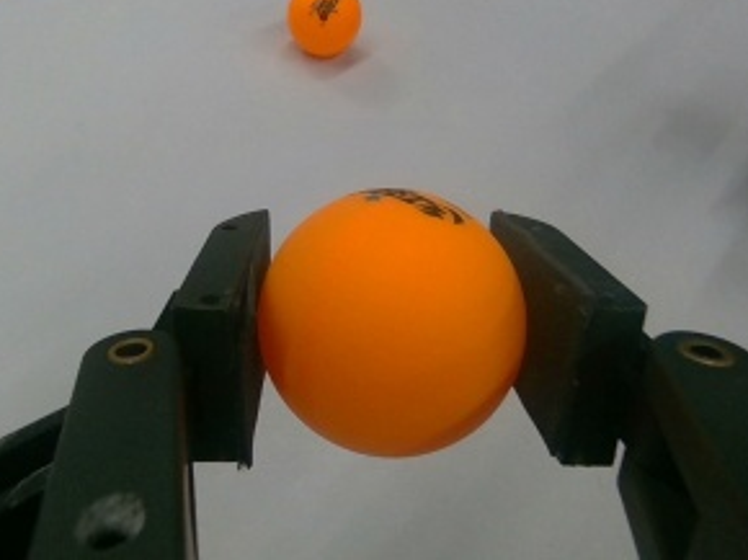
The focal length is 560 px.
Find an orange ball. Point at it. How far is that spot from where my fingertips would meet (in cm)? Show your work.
Where the fingertips would meet: at (372, 260), depth ≈ 11.2 cm
Orange ball: at (323, 6), depth ≈ 28.4 cm
Ahead = object depth - fingertip depth = 28.4 - 11.2 = 17.2 cm
Right of the fingertips ≈ -0.9 cm
Down from the fingertips ≈ -12.6 cm
Distance = √(ahead² + right² + down²) = √(17.2² + (-0.9)² + (-12.6)²) = 21.3 cm
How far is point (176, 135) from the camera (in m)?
0.27
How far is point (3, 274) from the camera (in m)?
0.21
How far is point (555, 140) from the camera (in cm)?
28.3
